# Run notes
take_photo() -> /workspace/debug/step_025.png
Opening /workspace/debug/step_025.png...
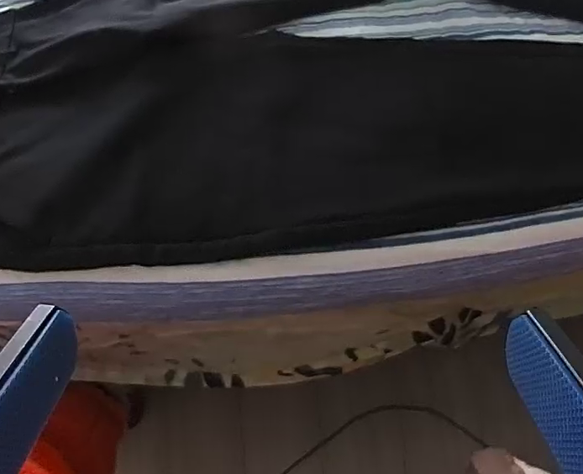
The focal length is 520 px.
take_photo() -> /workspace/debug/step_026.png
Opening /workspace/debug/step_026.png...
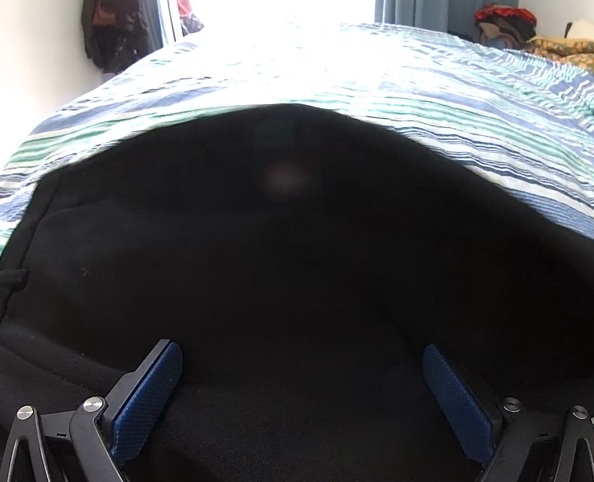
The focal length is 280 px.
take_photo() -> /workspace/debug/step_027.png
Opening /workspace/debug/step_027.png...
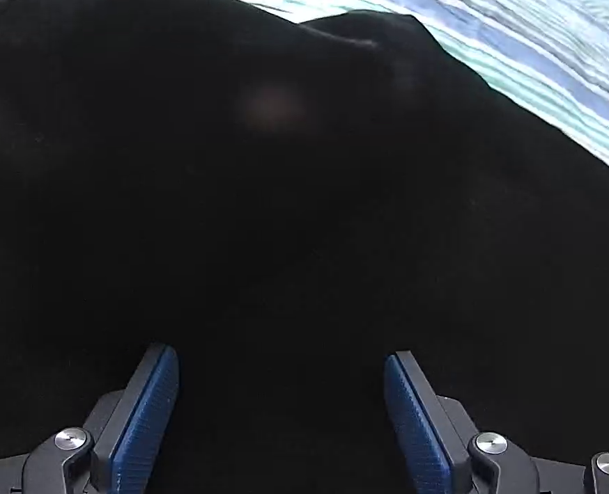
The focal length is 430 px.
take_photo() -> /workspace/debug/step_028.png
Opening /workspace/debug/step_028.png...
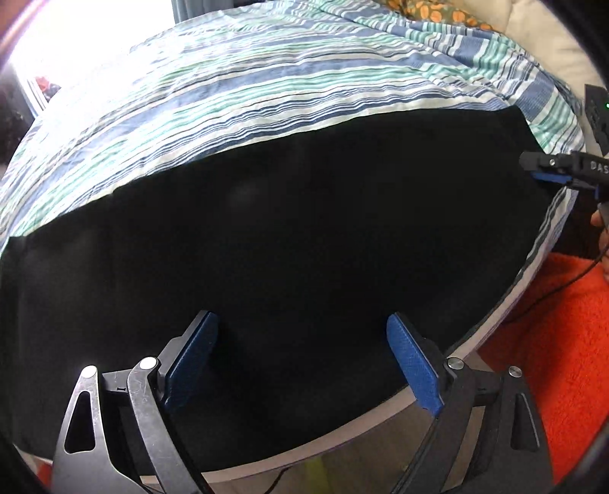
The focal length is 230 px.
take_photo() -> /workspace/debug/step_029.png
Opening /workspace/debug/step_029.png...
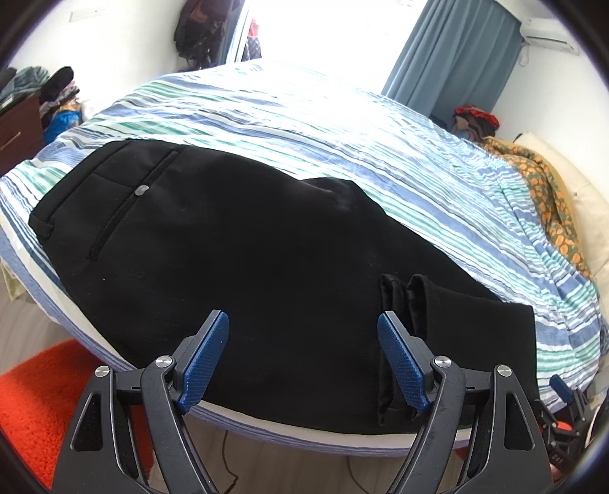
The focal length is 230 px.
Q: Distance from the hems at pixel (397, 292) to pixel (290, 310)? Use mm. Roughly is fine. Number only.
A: 101
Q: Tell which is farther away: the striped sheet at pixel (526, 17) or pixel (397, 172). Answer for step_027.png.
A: striped sheet at pixel (526, 17)
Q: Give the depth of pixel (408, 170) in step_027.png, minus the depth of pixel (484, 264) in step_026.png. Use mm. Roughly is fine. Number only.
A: 41
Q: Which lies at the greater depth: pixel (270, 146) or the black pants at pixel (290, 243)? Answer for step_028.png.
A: pixel (270, 146)
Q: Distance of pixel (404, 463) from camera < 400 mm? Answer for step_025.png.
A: No.
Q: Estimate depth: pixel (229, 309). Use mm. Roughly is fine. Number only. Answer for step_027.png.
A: 120
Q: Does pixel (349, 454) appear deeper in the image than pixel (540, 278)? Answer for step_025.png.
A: Yes.
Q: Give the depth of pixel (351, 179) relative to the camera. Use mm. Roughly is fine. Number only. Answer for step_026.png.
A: 166
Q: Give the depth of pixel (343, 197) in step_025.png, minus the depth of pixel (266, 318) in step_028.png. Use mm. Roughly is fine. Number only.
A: 234
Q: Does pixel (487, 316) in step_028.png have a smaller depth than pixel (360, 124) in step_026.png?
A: Yes.
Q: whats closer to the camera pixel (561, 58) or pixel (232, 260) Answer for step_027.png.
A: pixel (232, 260)
